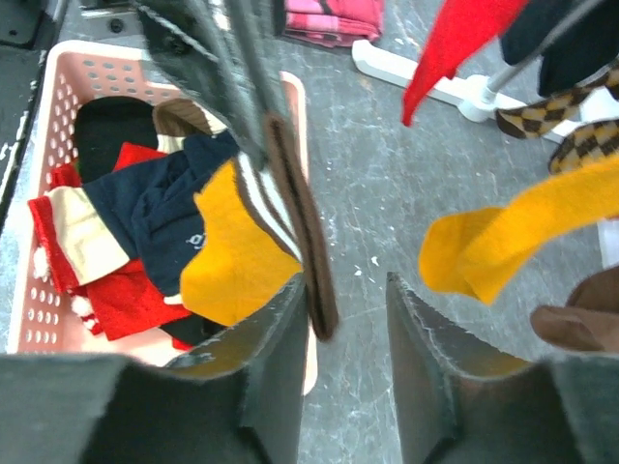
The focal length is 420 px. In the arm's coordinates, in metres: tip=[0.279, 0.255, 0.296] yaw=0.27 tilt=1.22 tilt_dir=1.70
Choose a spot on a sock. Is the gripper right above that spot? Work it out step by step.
Sock: pixel (482, 242)
Where the gripper would land: (246, 333)
Error right in the image ≈ 0.089 m
Error up in the image ≈ 0.032 m
Image right, in the arm's axes = (cos(yaw), sin(yaw)) = (cos(0.27), sin(0.27)) = (0.964, 0.267)
Image up, in the arm's axes = (-sin(yaw), cos(yaw)) = (-0.267, 0.964)
Move = error right * image right + error up * image up = 0.089 * (0.964, 0.267) + 0.032 * (-0.267, 0.964) = (0.077, 0.055) m
New position = tip + move = (0.279, 0.255) + (0.077, 0.055) = (0.356, 0.310) m
Distance to move = sqrt(0.077^2 + 0.055^2) = 0.095 m
Lined up (within 0.02 m)? 0.095 >= 0.02, so no
